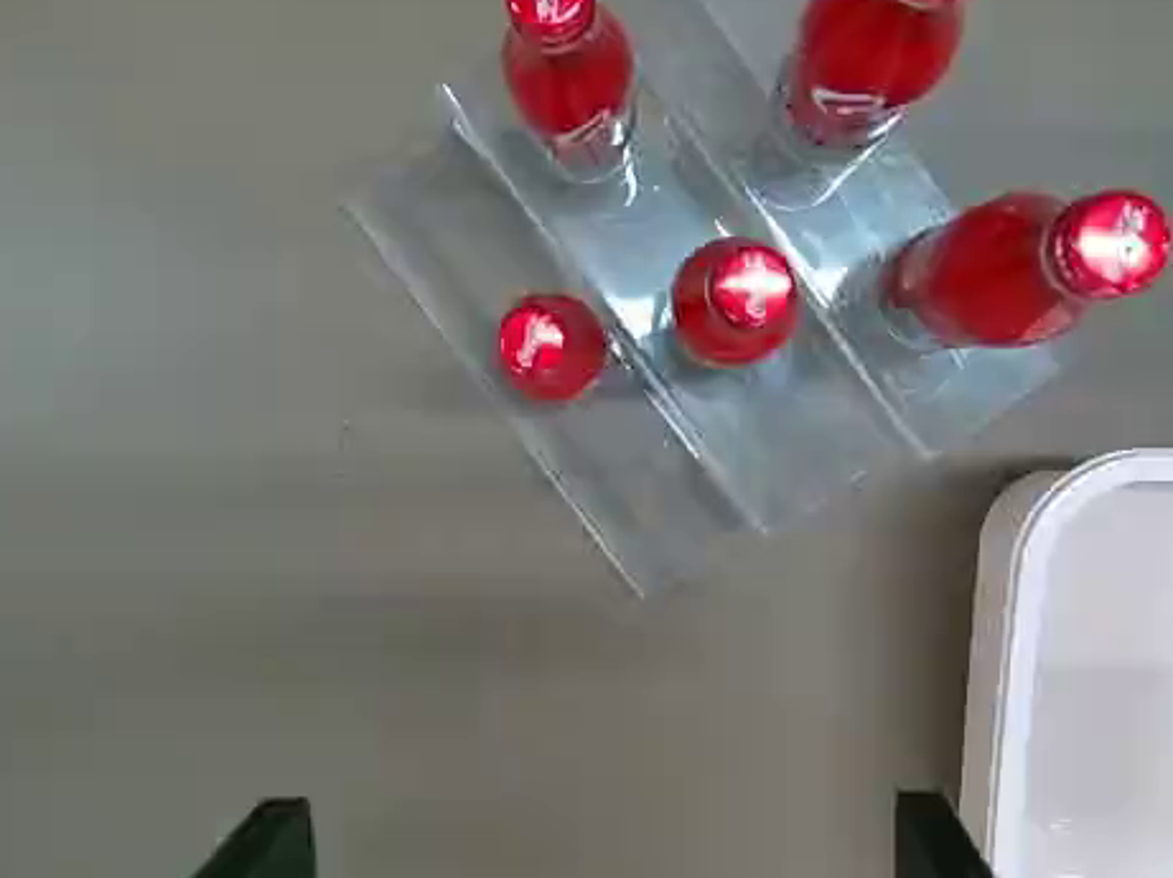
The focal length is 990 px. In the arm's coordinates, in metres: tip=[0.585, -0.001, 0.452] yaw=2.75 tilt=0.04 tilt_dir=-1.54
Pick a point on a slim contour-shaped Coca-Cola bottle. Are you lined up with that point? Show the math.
Slim contour-shaped Coca-Cola bottle: at (881, 24)
Spot straight below the gripper: (668, 487)
Error right in the picture ≈ 0.071 m
Error up in the picture ≈ 0.171 m
Picture right, in the arm's axes = (cos(yaw), sin(yaw)) = (cos(2.75), sin(2.75)) = (-0.924, 0.382)
Picture up, in the arm's axes = (-sin(yaw), cos(yaw)) = (-0.382, -0.924)
Move = error right × picture right + error up × picture up = 0.071 × (-0.924, 0.382) + 0.171 × (-0.382, -0.924) = (-0.131, -0.131) m
Goal = tip + move = (0.585, -0.001) + (-0.131, -0.131) = (0.454, -0.132) m
Length of the move = √((-0.131)² + (-0.131)²) = 0.185 m
Lined up (within 0.02 m)? 0.185 ≥ 0.02, so no
